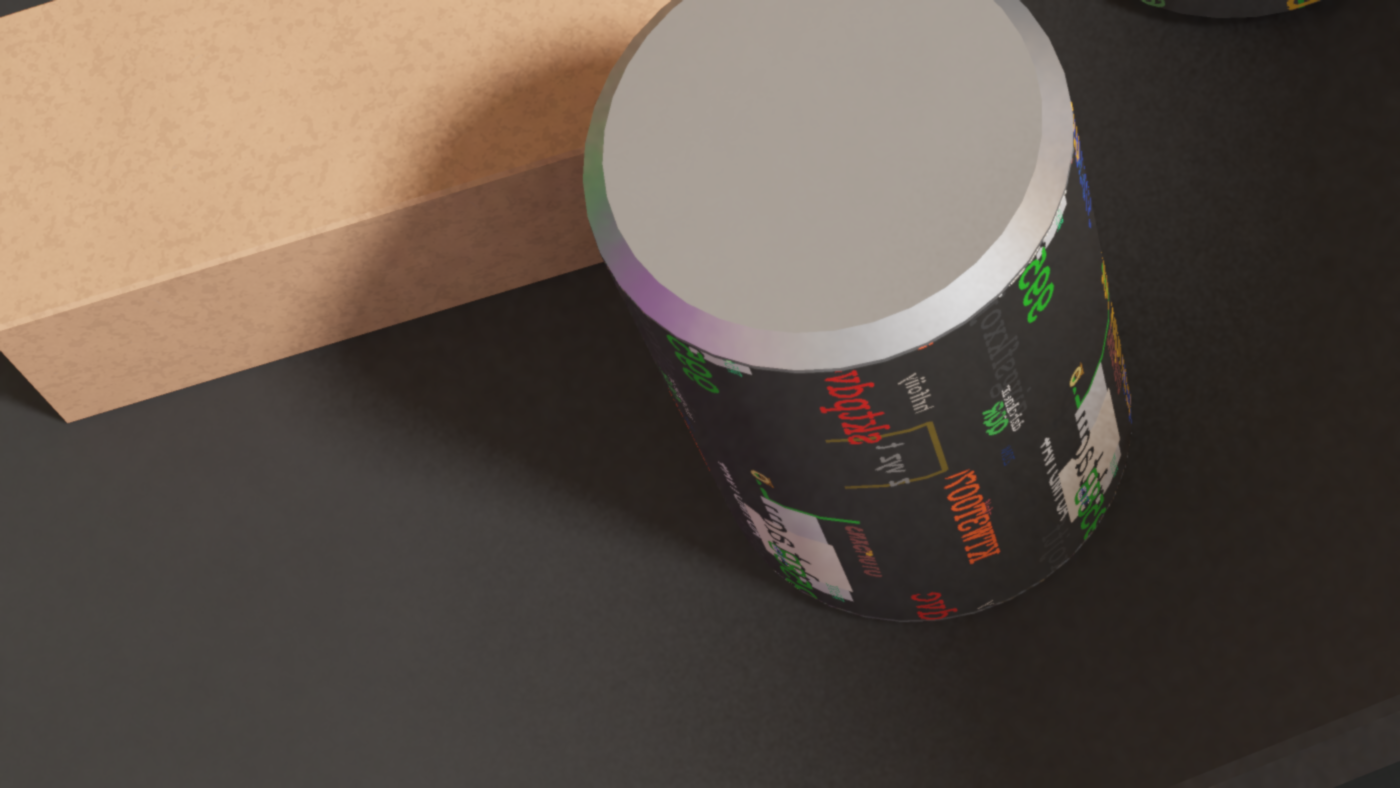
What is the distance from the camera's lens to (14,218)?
57.8 cm

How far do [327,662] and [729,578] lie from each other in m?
0.075

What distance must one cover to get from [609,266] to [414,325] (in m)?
0.133

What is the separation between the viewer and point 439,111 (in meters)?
0.569

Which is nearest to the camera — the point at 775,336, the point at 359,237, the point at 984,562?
the point at 775,336

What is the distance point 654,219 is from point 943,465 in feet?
0.204

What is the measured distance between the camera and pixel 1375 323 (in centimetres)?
55.8

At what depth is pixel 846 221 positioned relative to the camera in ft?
1.515

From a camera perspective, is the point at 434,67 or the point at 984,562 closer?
the point at 984,562

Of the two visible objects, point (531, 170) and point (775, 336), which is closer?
point (775, 336)

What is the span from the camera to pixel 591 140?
480 millimetres

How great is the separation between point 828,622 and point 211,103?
147 mm

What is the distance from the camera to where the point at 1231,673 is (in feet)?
1.759

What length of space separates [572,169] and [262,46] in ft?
0.214

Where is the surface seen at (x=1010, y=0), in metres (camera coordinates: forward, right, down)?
(0.475, 0.046, -0.059)

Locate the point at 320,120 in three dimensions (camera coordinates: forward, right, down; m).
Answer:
(0.573, -0.069, -0.049)

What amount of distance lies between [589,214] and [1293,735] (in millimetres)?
153

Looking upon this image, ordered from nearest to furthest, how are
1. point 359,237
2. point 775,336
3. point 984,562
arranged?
point 775,336 < point 984,562 < point 359,237

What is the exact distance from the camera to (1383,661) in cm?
53.2

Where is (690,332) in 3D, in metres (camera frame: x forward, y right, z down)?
(0.463, -0.001, -0.009)

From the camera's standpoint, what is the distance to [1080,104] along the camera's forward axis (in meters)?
0.588

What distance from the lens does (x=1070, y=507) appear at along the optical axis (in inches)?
20.92
